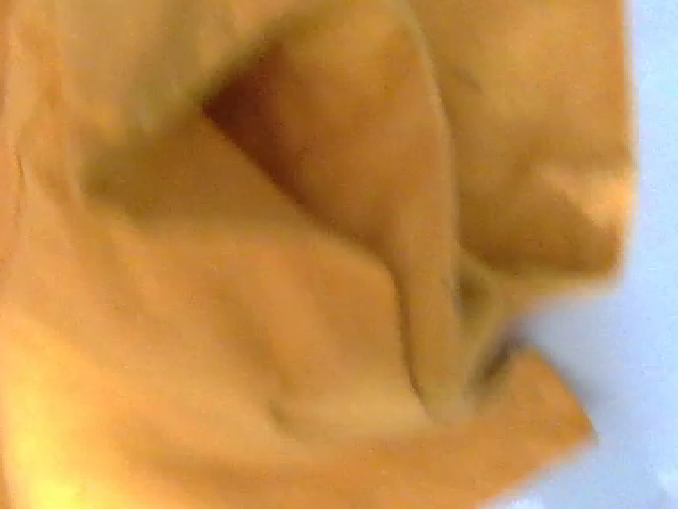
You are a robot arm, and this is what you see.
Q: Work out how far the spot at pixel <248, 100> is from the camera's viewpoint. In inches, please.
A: 6.2 in
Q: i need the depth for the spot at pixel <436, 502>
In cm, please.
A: 18.9 cm
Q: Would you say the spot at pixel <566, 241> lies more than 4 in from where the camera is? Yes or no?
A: yes
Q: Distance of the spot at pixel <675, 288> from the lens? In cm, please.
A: 16.9 cm
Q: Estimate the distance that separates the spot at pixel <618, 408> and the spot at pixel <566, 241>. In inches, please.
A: 1.8 in
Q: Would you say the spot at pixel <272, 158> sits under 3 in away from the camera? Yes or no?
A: no
